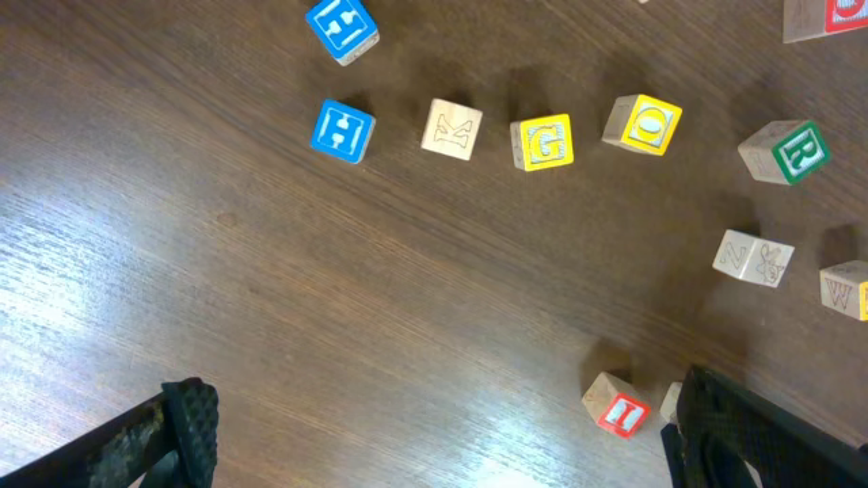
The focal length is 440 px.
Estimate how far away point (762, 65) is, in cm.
29.4
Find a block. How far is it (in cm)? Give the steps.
Pixel: (643, 117)
Edges: (611, 113), (672, 135)
Size in the image = √((672 − 611)² + (135 − 113)²) = 65 px
Actual size ≈ 4.0 cm
Depth = focal length × actual size ÷ size in the image = 440 × 4.0 ÷ 65 = 27.1 cm
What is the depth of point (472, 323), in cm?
32.9
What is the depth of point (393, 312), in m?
0.32
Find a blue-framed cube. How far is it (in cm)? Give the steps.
Pixel: (345, 124)
Edges: (317, 122), (368, 141)
Size in the image = √((368 − 317)² + (141 − 122)²) = 54 px
Actual size ≈ 3.2 cm
Depth = focal length × actual size ÷ size in the image = 440 × 3.2 ÷ 54 = 26.1 cm
